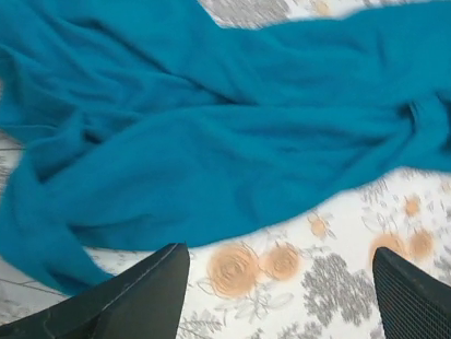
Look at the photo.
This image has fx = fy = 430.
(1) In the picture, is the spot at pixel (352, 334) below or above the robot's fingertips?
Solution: The spot at pixel (352, 334) appears below the robot's fingertips in the picture.
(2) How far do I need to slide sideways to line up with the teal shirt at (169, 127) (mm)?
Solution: That's 71mm left.
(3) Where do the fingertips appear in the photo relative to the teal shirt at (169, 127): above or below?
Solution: In the photo, the fingertips are below the teal shirt at (169, 127).
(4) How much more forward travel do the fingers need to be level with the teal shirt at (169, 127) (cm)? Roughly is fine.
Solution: About 13cm along the axis.
